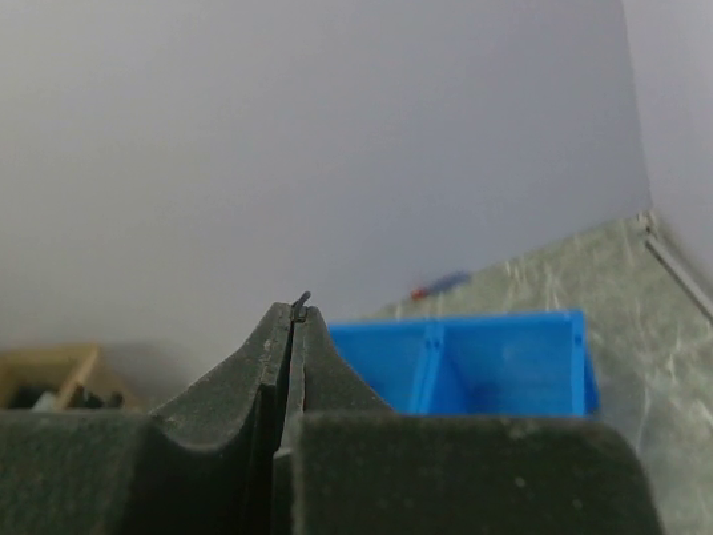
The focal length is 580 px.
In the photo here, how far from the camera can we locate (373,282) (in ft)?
2.780

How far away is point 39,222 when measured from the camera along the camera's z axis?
0.733 meters

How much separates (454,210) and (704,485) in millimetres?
401

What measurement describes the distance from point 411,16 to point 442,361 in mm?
369

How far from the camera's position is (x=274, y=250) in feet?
2.606

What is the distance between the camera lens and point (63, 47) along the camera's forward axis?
589 mm

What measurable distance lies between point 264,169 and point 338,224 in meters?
0.128

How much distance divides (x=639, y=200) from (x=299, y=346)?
79.5 centimetres

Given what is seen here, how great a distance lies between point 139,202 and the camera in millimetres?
726

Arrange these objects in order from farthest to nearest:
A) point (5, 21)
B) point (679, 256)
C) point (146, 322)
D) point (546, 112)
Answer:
point (146, 322)
point (679, 256)
point (546, 112)
point (5, 21)

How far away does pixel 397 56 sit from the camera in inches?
25.06

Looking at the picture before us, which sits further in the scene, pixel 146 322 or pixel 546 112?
pixel 146 322

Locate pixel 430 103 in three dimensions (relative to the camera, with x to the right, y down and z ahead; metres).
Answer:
(0.085, -0.193, 0.677)

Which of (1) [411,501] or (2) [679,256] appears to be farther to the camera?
(2) [679,256]

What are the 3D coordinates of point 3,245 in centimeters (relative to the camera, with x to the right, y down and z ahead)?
(-48.3, -3.0, 75.1)

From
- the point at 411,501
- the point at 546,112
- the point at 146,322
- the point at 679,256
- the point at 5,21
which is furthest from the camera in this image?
the point at 146,322

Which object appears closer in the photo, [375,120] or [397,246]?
[375,120]

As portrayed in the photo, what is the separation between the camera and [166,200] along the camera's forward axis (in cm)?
72.8

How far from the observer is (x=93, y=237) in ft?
2.478

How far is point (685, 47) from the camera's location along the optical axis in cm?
53.8

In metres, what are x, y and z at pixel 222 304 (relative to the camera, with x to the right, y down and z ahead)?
(-0.200, 0.054, 0.849)

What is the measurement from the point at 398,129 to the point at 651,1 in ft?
0.930

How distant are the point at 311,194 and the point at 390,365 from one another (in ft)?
0.778
